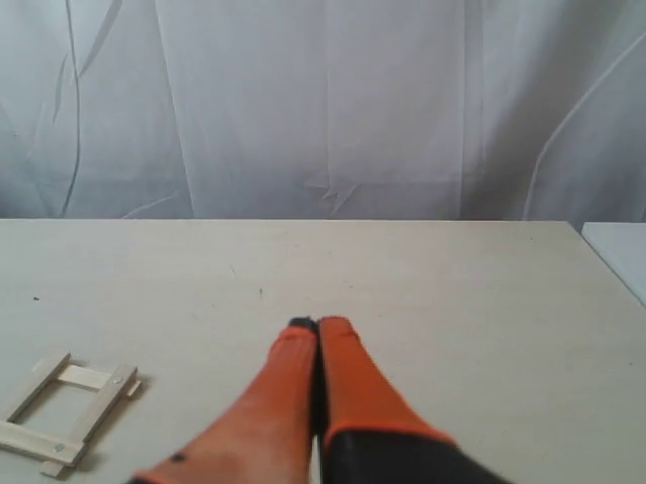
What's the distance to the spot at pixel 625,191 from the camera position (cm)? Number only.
80.6

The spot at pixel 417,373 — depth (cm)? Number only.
48.0

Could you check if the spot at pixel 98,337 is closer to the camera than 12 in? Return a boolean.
false

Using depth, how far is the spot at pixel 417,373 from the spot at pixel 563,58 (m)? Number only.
0.506

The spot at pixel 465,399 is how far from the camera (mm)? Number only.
453

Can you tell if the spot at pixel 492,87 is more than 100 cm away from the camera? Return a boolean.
false

